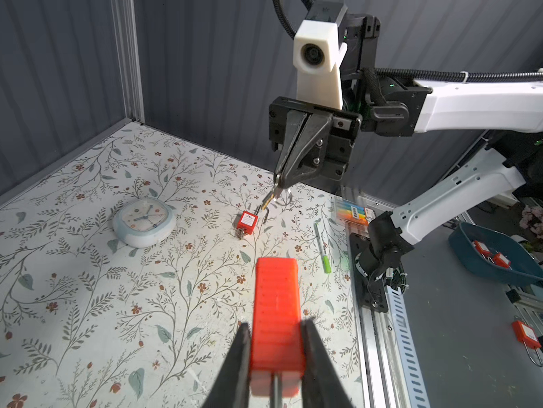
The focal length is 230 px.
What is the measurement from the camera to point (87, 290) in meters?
0.374

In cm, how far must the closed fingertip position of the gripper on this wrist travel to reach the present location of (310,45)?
20.2

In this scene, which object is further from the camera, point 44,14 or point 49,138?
point 49,138

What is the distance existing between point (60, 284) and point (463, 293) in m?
0.898

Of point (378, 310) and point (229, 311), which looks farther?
point (378, 310)

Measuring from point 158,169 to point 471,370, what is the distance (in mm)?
830

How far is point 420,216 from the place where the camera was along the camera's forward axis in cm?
42.9

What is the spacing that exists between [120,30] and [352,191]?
0.803 m

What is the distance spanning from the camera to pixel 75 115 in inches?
22.32

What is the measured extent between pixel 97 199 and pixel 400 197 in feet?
2.876

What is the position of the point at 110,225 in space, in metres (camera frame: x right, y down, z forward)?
(-0.322, 0.040, 0.461)

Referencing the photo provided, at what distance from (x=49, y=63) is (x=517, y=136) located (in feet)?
2.791

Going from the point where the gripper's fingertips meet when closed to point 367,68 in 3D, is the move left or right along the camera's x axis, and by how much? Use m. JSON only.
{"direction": "right", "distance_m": 0.119}

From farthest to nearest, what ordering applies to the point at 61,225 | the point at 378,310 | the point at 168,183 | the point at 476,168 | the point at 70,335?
the point at 168,183 → the point at 378,310 → the point at 61,225 → the point at 476,168 → the point at 70,335

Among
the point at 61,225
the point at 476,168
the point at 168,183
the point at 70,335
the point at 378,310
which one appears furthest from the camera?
the point at 168,183

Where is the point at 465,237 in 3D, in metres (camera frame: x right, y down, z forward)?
(0.593, 0.096, 0.691)

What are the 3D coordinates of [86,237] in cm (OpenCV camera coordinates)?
(-34.7, 5.8, 43.1)

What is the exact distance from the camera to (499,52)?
513mm

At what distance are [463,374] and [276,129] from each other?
0.583 metres

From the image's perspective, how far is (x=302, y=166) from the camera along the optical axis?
251 millimetres

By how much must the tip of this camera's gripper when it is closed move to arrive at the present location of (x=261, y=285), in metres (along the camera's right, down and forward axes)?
(-0.005, -0.018, 0.006)

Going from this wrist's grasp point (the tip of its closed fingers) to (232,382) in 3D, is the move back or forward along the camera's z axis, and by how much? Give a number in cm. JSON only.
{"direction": "back", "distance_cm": 3.0}

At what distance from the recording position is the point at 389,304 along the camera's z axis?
519 mm

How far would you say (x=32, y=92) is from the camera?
1.503 ft

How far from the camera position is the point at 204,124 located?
752 millimetres

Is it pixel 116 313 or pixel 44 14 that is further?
pixel 44 14

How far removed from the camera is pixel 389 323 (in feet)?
1.594
